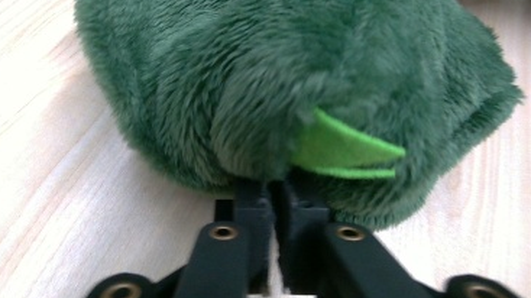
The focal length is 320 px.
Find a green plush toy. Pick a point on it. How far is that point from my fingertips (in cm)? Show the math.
Where the fingertips would meet: pixel (265, 184), depth ~ 11.4 cm
Green plush toy: pixel (342, 83), depth ~ 7.9 cm
Ahead = object depth - fingertip depth = 7.9 - 11.4 = -3.5 cm
Right of the fingertips ~ 1.7 cm
Down from the fingertips ~ -2.8 cm
Straight-line distance = sqrt(ahead**2 + right**2 + down**2) = sqrt((-3.5)**2 + 1.7**2 + (-2.8)**2) = 4.8 cm
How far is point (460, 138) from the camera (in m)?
0.088
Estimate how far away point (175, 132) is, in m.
0.086
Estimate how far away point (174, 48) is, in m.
0.083
